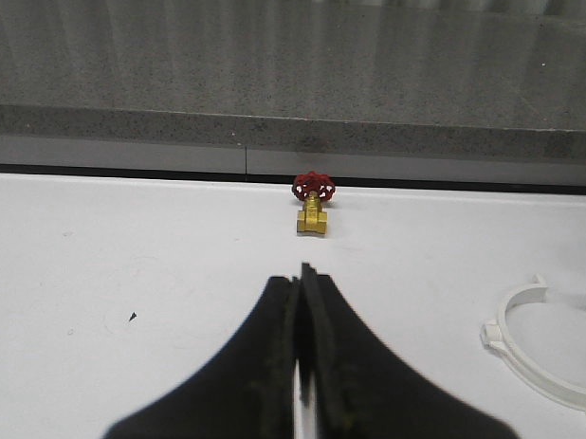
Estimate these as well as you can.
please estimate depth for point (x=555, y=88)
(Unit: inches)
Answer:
25.7 inches.
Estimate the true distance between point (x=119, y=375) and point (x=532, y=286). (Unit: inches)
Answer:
15.0 inches.
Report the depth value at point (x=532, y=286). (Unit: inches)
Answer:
17.9 inches.
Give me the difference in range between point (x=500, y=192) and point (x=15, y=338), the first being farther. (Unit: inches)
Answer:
8.5 inches.
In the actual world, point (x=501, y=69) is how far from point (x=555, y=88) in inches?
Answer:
3.5 inches.
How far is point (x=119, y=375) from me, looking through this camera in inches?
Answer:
15.1 inches.
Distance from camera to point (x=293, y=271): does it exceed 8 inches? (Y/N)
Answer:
Y.
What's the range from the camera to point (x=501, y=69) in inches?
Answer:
27.9 inches.
